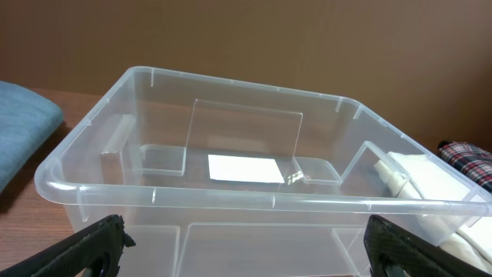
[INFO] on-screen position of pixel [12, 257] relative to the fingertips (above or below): below
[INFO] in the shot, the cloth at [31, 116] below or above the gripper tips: above
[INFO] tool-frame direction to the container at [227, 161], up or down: down
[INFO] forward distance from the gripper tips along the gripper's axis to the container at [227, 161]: 12 in
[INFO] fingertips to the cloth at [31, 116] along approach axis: 10 in
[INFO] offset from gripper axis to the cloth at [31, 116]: left 12 in, down 2 in
